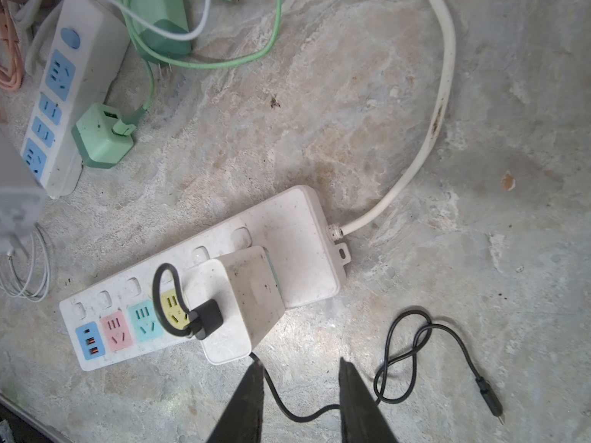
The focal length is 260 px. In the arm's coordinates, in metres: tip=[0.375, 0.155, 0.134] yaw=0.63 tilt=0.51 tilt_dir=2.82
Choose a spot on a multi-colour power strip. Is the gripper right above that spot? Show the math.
Multi-colour power strip: pixel (295, 239)
Going straight down, the gripper lands at: (350, 286)
Offset right in the image ≈ -0.036 m
Offset up in the image ≈ 0.037 m
Image right, in the arm's axes = (cos(yaw), sin(yaw)) = (cos(0.63), sin(0.63)) = (0.808, 0.589)
Image up, in the arm's axes = (-sin(yaw), cos(yaw)) = (-0.589, 0.808)
Move = offset right × image right + offset up × image up = -0.036 × (0.808, 0.589) + 0.037 × (-0.589, 0.808) = (-0.051, 0.009) m
Target = tip + move = (0.375, 0.155) + (-0.051, 0.009) = (0.324, 0.164) m
Distance to move = √((-0.051)² + 0.009²) = 0.052 m
Lined up (within 0.02 m)? 0.052 ≥ 0.02, so no
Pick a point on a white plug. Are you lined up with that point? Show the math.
White plug: pixel (240, 302)
Going straight down, the gripper lands at: (350, 286)
Offset right in the image ≈ -0.050 m
Offset up in the image ≈ 0.008 m (as if seen from straight overhead; perspective puts the point's pixel below the landing spot)
Image right, in the arm's axes = (cos(yaw), sin(yaw)) = (cos(0.63), sin(0.63)) = (0.808, 0.589)
Image up, in the arm's axes = (-sin(yaw), cos(yaw)) = (-0.589, 0.808)
Move = offset right × image right + offset up × image up = -0.050 × (0.808, 0.589) + 0.008 × (-0.589, 0.808) = (-0.045, -0.023) m
Target = tip + move = (0.375, 0.155) + (-0.045, -0.023) = (0.330, 0.132) m
Distance to move = √((-0.045)² + (-0.023)²) = 0.051 m
Lined up (within 0.02 m)? 0.051 ≥ 0.02, so no
